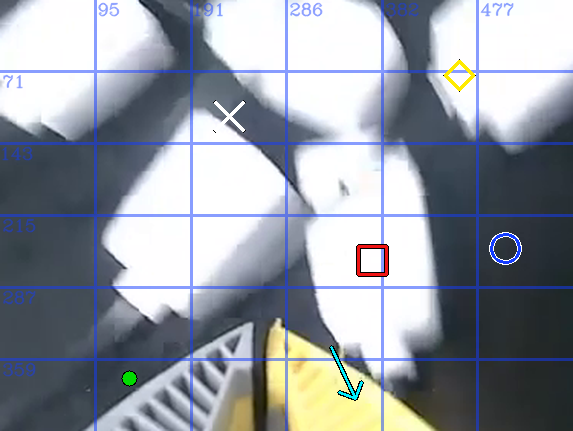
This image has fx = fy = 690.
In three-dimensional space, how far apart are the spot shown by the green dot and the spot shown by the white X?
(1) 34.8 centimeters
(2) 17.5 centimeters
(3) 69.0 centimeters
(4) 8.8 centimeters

(4)

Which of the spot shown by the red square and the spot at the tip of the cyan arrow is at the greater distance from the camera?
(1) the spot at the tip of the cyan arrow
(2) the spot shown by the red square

(2)

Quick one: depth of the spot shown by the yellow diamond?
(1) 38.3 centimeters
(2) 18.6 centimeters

(2)

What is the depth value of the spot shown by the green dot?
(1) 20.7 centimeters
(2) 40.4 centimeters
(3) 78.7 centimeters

(1)

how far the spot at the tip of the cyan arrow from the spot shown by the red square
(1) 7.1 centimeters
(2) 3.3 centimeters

(1)

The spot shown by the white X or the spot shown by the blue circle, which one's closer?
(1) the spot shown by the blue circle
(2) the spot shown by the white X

(1)

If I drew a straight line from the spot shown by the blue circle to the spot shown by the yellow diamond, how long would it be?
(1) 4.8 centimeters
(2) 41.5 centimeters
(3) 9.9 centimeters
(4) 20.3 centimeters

(1)

